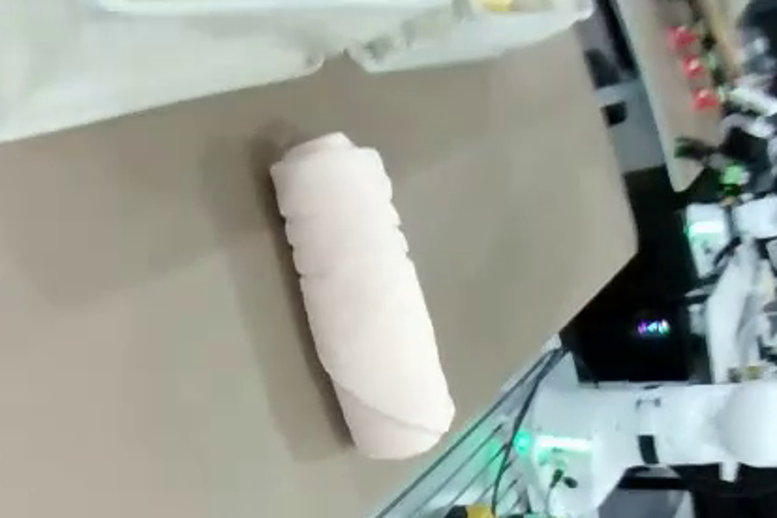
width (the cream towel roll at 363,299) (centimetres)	7.3
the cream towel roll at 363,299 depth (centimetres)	42.0
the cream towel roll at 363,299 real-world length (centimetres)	21.0
